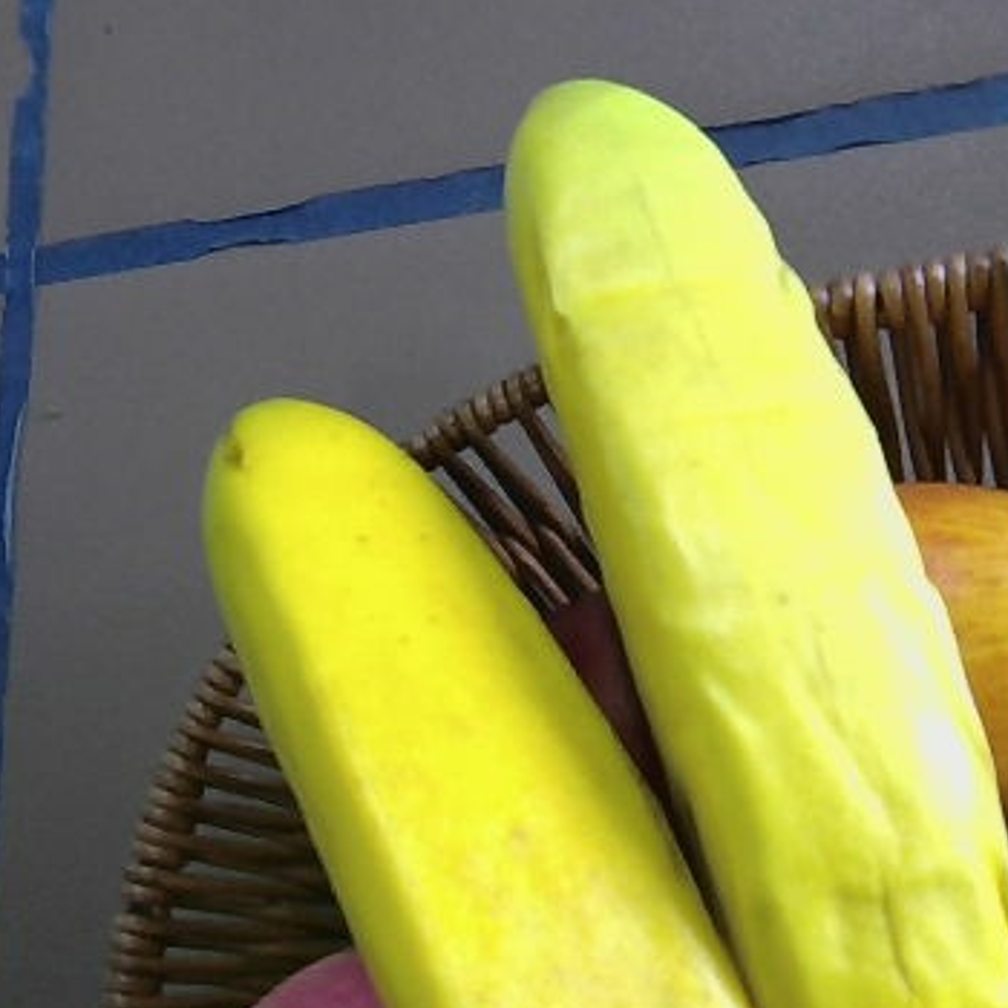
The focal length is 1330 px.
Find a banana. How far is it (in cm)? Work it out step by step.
Pixel: (781, 612)
Endpoints: (658, 736), (954, 642)
Apparent span = √((954 - 658)² + (736 - 642)²) = 311 px
Real span ≈ 3.5 cm
Depth = focal length × real span / apparent span = 1330 × 3.5 / 311 = 15.0 cm
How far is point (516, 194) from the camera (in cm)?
19.0
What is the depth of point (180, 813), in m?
0.230
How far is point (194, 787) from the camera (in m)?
0.231
